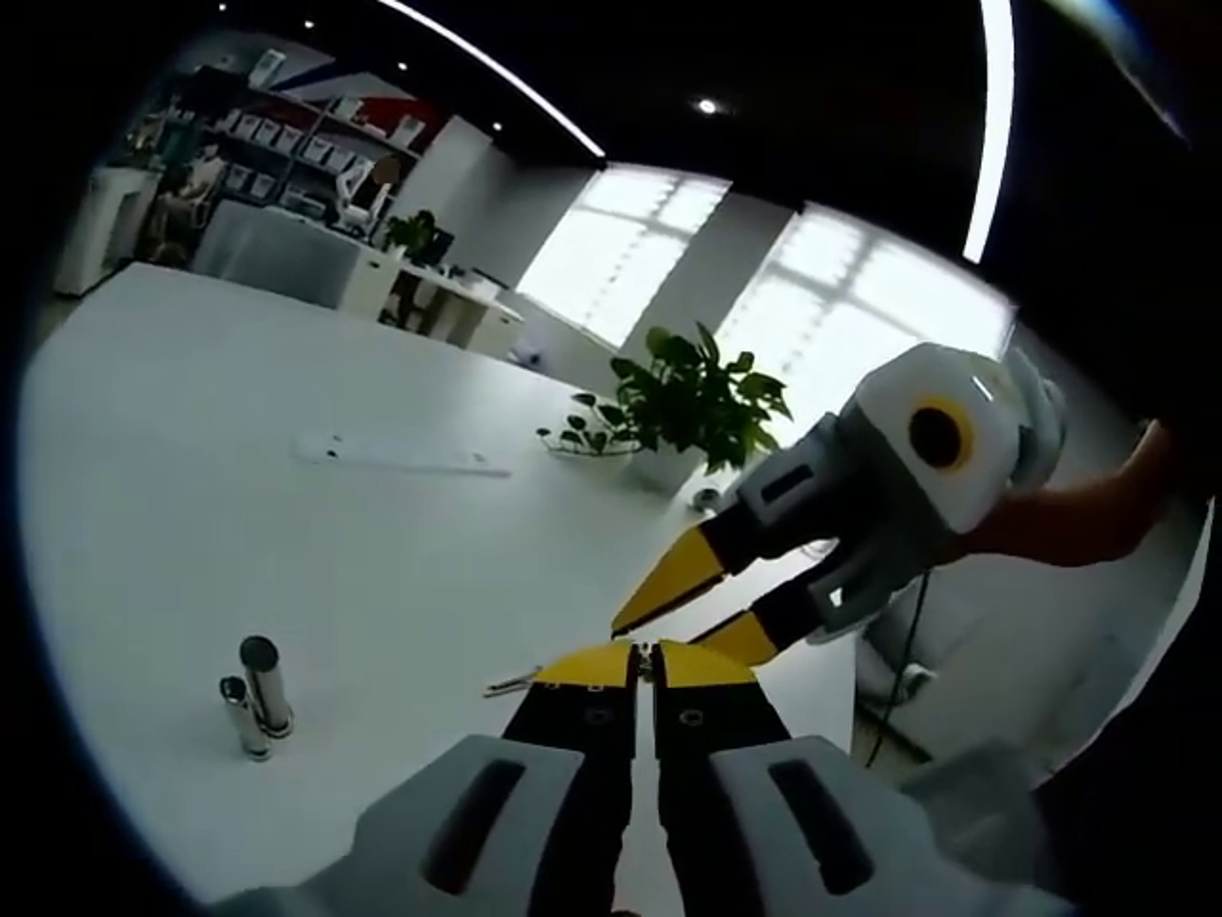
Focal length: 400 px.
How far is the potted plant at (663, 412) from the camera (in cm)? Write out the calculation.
Physical span ≈ 32.3 cm
Opposite edges: (612, 359), (718, 469)
Apparent span = √((718 - 612)² + (469 - 359)²) = 153 px
Distance from the camera = focal length × physical span / apparent span = 400 × 32.3 / 153 = 84.4 cm
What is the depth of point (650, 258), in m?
3.147
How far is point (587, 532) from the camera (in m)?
0.524
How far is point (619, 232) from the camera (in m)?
3.355
